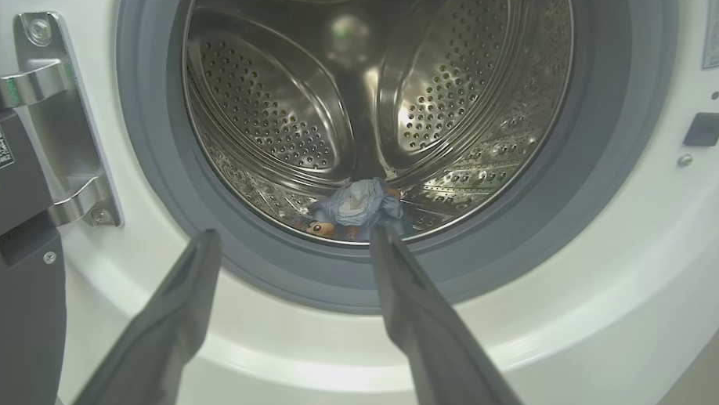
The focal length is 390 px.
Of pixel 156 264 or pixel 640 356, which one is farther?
pixel 640 356

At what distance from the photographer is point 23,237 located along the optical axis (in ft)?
0.58

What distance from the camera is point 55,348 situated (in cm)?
20.7

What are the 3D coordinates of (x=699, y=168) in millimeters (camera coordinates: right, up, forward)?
(217, 23, 269)

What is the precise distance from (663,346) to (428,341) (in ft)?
1.22

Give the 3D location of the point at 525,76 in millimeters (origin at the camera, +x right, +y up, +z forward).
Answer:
(212, 162, 512)

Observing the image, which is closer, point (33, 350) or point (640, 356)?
point (33, 350)

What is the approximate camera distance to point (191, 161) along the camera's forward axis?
0.798 feet

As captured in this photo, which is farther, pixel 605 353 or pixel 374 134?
pixel 374 134

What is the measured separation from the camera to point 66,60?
0.580 ft

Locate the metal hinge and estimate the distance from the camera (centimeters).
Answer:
[63,123], 19.1 centimeters

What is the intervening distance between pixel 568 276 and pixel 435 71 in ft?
1.02

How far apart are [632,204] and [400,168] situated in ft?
1.07

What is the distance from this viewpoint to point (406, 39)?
1.603 ft

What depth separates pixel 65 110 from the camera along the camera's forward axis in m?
0.19

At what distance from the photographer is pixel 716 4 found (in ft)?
0.69

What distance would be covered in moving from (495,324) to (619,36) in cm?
22.9

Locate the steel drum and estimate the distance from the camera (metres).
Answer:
[290,92], 0.498 metres

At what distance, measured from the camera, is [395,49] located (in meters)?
0.50
